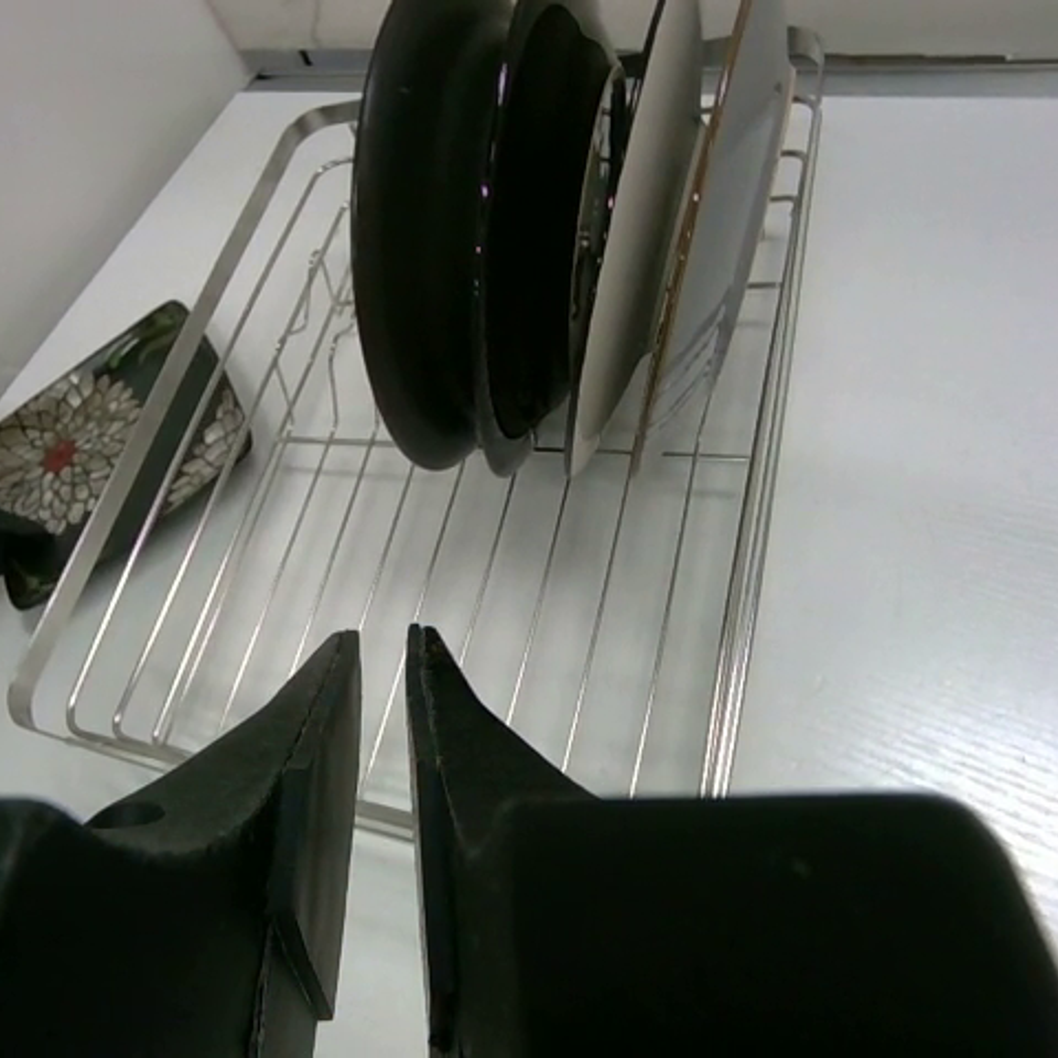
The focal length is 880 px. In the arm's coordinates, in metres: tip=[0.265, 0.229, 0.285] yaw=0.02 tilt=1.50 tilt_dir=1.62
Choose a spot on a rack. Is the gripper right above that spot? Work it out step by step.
Rack: pixel (594, 596)
Spot straight below the gripper: (647, 928)
Gap right in the image: about 0.000 m
Gap up in the image: about 0.146 m
Image right, in the arm's axes = (cos(yaw), sin(yaw)) = (cos(0.02), sin(0.02)) = (1.000, 0.020)
Image up, in the arm's axes = (-sin(yaw), cos(yaw)) = (-0.020, 1.000)
Move = gap right * image right + gap up * image up = 0.000 * (1.000, 0.020) + 0.146 * (-0.020, 1.000) = (-0.003, 0.146) m
Goal = tip + move = (0.265, 0.229) + (-0.003, 0.146) = (0.262, 0.375) m
Distance to move = sqrt((-0.003)^2 + 0.146^2) = 0.146 m
Lined up (within 0.02 m)? 0.146 >= 0.02, so no
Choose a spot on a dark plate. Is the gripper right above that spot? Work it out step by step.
Dark plate: pixel (558, 82)
Spot straight below the gripper: (647, 928)
Gap right in the image: about 0.045 m (as if seen from straight overhead; perspective puts the point's pixel left of the landing spot)
Gap up in the image: about 0.232 m
Image right, in the arm's axes = (cos(yaw), sin(yaw)) = (cos(0.02), sin(0.02)) = (1.000, 0.020)
Image up, in the arm's axes = (-sin(yaw), cos(yaw)) = (-0.020, 1.000)
Move = gap right * image right + gap up * image up = 0.045 * (1.000, 0.020) + 0.232 * (-0.020, 1.000) = (0.040, 0.233) m
Goal = tip + move = (0.265, 0.229) + (0.040, 0.233) = (0.305, 0.462) m
Distance to move = sqrt(0.040^2 + 0.233^2) = 0.236 m
Lined up (within 0.02 m)? 0.236 >= 0.02, so no
